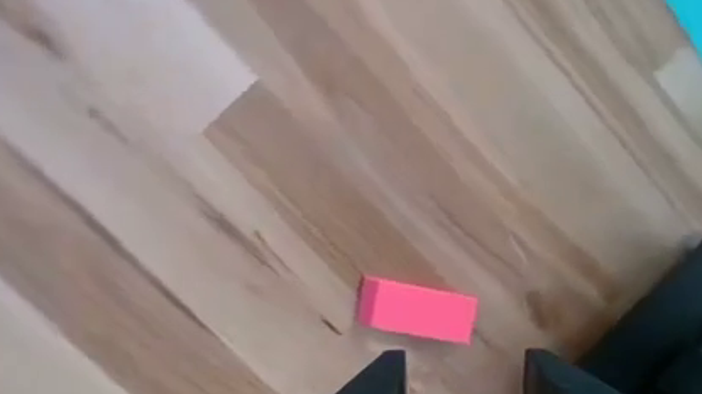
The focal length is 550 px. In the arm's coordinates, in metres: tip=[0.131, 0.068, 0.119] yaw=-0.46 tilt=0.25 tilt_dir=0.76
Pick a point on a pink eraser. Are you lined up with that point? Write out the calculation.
Pink eraser: at (403, 308)
Going straight down, the gripper lands at: (417, 285)
Offset right in the picture ~ -0.005 m
Offset up in the picture ~ -0.009 m
Picture right, in the arm's axes = (cos(yaw), sin(yaw)) = (cos(-0.46), sin(-0.46)) = (0.896, -0.444)
Picture up, in the arm's axes = (-sin(yaw), cos(yaw)) = (0.444, 0.896)
Move = offset right * picture right + offset up * picture up = -0.005 * (0.896, -0.444) + (-0.009) * (0.444, 0.896) = (-0.008, -0.006) m
Target = tip + move = (0.131, 0.068) + (-0.008, -0.006) = (0.123, 0.062) m
Distance to move = sqrt((-0.008)**2 + (-0.006)**2) = 0.010 m
Lined up (within 0.02 m)? 0.010 < 0.02, so yes
